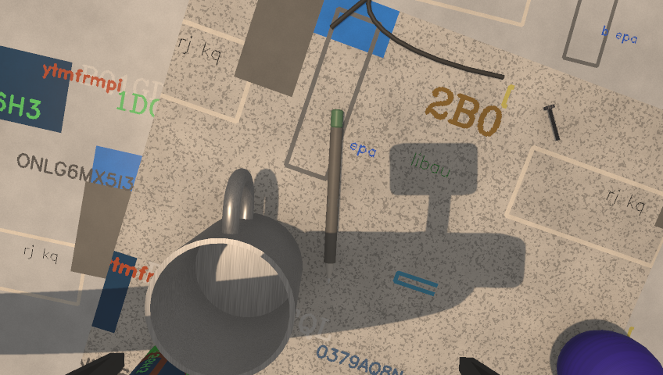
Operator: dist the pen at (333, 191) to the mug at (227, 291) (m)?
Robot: 0.113 m
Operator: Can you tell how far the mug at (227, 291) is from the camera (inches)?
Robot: 11.8 in
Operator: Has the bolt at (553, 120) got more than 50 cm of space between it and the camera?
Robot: no
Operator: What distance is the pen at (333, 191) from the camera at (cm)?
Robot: 28.9 cm
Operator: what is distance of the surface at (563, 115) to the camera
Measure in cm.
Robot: 29.6 cm
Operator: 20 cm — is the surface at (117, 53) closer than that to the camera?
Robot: no
